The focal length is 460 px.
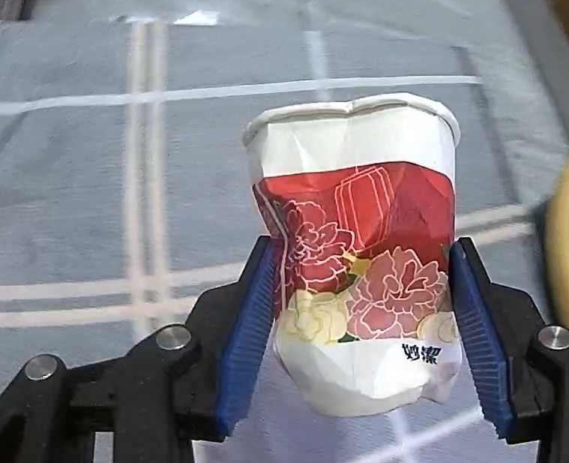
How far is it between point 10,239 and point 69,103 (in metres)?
0.094

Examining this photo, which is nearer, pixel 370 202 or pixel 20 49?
pixel 370 202

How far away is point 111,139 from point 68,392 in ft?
0.728

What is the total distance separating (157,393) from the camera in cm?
7.2

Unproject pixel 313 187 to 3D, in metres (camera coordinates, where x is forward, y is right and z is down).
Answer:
(0.109, 0.007, -0.010)

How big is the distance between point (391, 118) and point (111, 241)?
196mm

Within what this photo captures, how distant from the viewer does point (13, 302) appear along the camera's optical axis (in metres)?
0.227

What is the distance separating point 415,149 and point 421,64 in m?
0.273

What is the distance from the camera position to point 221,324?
0.090 m

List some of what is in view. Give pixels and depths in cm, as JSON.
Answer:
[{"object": "crumpled red-and-white paper cup", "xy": [361, 243], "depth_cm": 10.5}, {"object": "grey checked tablecloth", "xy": [35, 236], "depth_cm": 24.1}]

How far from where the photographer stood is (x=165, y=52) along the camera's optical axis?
294 mm

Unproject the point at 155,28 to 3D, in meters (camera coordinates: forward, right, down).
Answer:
(0.297, -0.097, -0.138)

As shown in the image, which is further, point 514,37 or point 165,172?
point 514,37

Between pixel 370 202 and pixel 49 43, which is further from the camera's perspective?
pixel 49 43

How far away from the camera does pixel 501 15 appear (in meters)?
0.753

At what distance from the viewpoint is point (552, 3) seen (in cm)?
64.2

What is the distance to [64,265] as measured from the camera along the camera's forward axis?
0.794 feet

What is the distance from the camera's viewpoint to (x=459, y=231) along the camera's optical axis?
0.987ft
